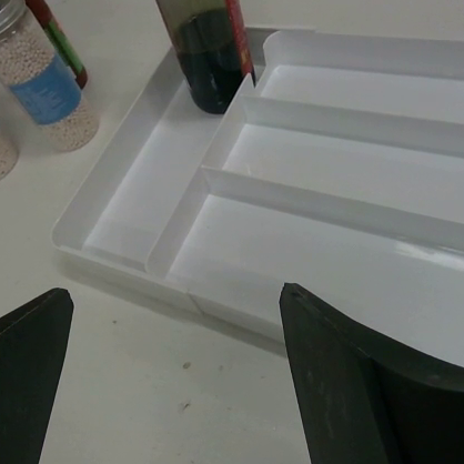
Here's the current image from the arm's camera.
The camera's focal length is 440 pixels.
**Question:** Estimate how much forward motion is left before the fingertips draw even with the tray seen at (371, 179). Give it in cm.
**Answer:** 16.9 centimeters

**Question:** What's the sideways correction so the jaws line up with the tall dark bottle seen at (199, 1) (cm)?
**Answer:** 1.4 centimeters right

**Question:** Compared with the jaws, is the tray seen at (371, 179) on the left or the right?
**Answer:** right

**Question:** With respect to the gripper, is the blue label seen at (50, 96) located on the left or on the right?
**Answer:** left

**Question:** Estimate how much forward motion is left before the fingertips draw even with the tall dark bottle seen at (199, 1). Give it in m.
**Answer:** 0.264 meters

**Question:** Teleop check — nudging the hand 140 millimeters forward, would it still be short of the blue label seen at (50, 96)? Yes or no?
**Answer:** yes

